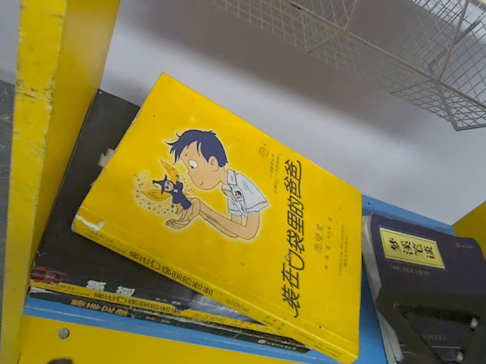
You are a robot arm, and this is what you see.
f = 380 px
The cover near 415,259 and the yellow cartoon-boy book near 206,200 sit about 10.3 inches from each other.
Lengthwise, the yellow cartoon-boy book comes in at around 8.3 inches.
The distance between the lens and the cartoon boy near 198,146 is 11.8 inches.
